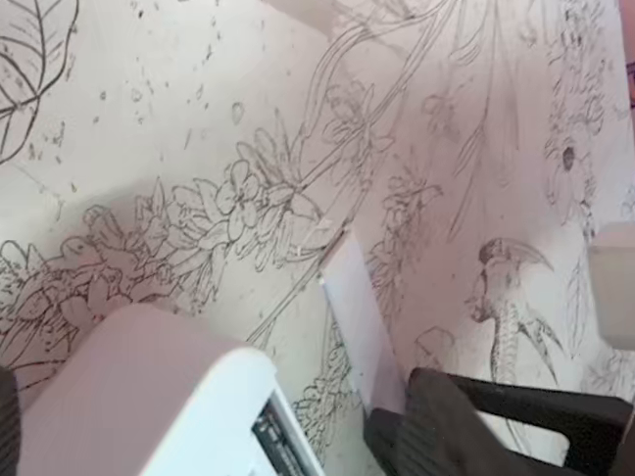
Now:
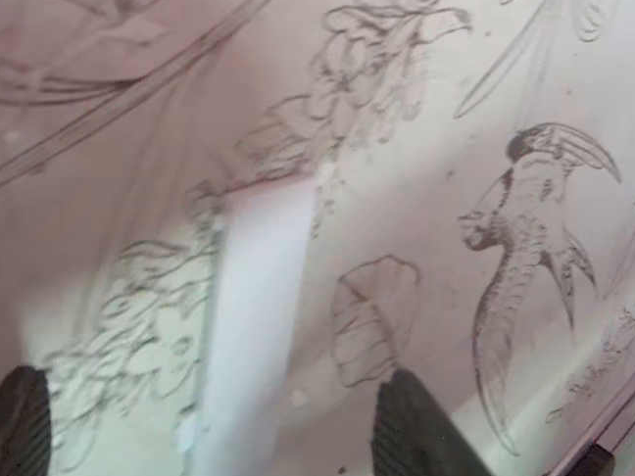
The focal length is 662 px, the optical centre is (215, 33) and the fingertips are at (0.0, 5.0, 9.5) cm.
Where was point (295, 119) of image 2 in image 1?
[381, 254]
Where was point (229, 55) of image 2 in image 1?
[353, 227]
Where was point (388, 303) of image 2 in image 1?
[441, 356]
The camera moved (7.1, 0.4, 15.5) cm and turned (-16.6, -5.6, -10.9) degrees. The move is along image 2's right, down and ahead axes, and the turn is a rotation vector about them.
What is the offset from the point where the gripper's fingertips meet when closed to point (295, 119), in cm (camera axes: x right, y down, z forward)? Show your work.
In image 1: (381, 254)
Lens distortion: small
With the camera's turn undone = (381, 254) rotated by (16.6, 5.6, 10.9) degrees = (414, 91)
Shift in x = 414 - 295 = 119 px
Pixels from centre = 414 - 215 = 199 px
Depth = (focal length * move right - pixels from centre * move ahead) / shift = (662 * 7.1 - 199 * 15.5) / 119 = (4700.2 - 3084.5) / 119 = 1615.7 / 119 = 13.6 cm
Right of the camera = (x - centre x) * depth / focal length = (295 - 215) * 13.6 / 662 = 1.6 cm
Down from the camera = (y - centre y) * depth / focal length = (119 - 33) * 13.6 / 662 = 1.8 cm
Offset = (right, down, depth) - fingertips = (1.6, 1.8, 13.6) - (0.0, 5.0, 9.5) = (1.6, -3.2, 4.1) cm
Between the fingers? no
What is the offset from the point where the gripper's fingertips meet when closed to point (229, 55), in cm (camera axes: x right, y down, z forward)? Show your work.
In image 1: (353, 227)
Lens distortion: small
With the camera's turn undone = (353, 227) rotated by (16.6, 5.6, 10.9) degrees = (393, 61)
Shift in x = 393 - 229 = 164 px
Pixels from centre = 393 - 215 = 178 px
Depth = (focal length * move right - pixels from centre * move ahead) / shift = (662 * 7.1 - 178 * 15.5) / 164 = (4700.2 - 2759) / 164 = 1941.2 / 164 = 11.8 cm
Right of the camera = (x - centre x) * depth / focal length = (229 - 215) * 11.8 / 662 = 0.2 cm
Down from the camera = (y - centre y) * depth / focal length = (55 - 33) * 11.8 / 662 = 0.4 cm
Offset = (right, down, depth) - fingertips = (0.2, 0.4, 11.8) - (0.0, 5.0, 9.5) = (0.2, -4.6, 2.3) cm
Between the fingers? no
